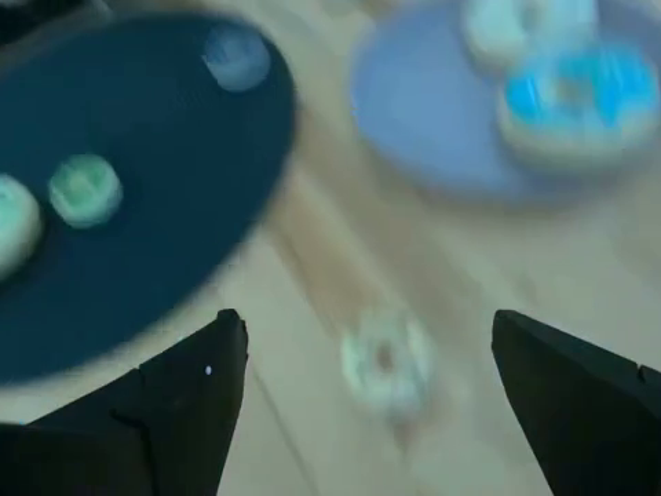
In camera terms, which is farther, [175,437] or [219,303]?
[219,303]

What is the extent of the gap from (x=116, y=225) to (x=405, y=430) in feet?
0.792

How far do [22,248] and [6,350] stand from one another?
7.4cm

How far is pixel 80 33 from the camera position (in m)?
0.471

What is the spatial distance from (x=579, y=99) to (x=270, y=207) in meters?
0.194

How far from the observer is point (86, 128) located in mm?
386

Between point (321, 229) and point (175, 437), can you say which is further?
point (321, 229)

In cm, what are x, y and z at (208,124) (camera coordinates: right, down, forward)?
(-9.6, -9.7, 35.3)

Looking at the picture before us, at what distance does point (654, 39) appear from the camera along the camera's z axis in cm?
27.4

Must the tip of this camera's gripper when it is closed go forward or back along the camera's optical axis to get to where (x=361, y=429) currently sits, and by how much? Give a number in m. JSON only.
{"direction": "forward", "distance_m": 0.111}

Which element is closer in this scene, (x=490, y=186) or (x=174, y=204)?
(x=490, y=186)

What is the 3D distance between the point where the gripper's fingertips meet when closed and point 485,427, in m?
0.134

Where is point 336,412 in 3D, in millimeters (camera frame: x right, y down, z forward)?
(3, 83, 226)

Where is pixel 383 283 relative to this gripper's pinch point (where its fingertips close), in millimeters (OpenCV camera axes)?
(20, 0, 148)

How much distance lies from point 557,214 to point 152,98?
331 millimetres

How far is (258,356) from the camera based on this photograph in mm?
251

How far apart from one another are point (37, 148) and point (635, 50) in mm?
462

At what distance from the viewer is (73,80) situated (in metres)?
0.428

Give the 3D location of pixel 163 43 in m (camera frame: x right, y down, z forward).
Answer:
(-0.159, -0.194, 0.426)

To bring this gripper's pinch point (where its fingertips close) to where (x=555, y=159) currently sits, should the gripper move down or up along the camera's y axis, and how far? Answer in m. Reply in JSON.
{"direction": "up", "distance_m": 0.068}

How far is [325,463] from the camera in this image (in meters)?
0.215

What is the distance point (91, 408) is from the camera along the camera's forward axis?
6.2 centimetres

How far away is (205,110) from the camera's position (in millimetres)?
363

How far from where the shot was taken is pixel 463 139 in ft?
0.950

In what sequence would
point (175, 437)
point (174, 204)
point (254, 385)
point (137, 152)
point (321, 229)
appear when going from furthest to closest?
point (137, 152) → point (174, 204) → point (321, 229) → point (254, 385) → point (175, 437)

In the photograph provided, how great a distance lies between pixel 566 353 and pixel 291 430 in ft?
0.575

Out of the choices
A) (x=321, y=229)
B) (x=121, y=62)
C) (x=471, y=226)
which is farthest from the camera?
(x=121, y=62)
